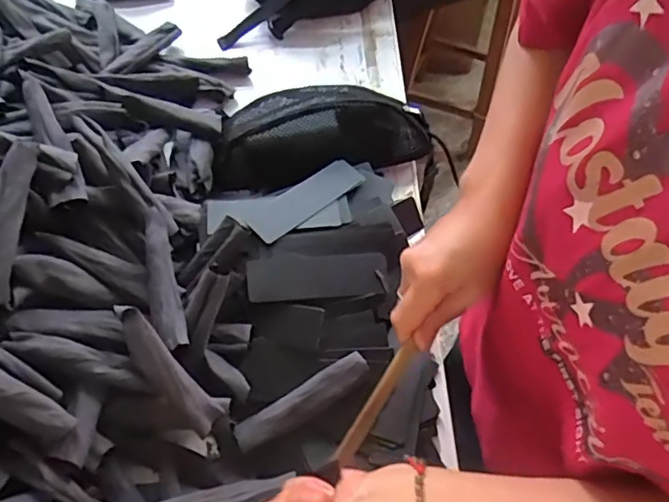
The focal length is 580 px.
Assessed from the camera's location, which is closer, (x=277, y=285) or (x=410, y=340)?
(x=410, y=340)

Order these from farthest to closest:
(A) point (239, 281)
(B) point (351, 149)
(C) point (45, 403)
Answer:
(B) point (351, 149) > (A) point (239, 281) > (C) point (45, 403)

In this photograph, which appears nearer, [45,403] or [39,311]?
[45,403]

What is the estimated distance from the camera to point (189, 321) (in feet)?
1.89

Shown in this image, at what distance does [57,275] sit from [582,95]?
1.561ft

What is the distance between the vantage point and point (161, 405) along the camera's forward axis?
56.6cm

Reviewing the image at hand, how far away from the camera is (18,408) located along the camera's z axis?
48.1 centimetres

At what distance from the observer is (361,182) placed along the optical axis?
0.70 meters

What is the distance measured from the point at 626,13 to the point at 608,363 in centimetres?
17.4

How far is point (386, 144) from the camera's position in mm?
767

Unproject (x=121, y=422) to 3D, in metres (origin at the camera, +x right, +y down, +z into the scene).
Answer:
(-0.212, 0.170, 0.574)

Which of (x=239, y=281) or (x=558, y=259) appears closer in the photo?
(x=558, y=259)

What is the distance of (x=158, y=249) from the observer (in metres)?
0.59

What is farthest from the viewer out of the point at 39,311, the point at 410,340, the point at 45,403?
the point at 39,311

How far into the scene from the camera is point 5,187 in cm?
51.1

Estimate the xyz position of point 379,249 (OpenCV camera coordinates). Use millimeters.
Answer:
(51, -1, 658)

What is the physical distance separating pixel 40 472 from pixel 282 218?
1.126 ft

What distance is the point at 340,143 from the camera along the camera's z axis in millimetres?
760

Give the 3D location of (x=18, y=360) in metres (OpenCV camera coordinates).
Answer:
(-0.280, 0.097, 0.512)

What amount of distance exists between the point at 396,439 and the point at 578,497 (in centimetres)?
25.8

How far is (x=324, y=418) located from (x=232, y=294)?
0.542 feet

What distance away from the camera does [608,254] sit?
0.941 feet

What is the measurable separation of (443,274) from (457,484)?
0.14m
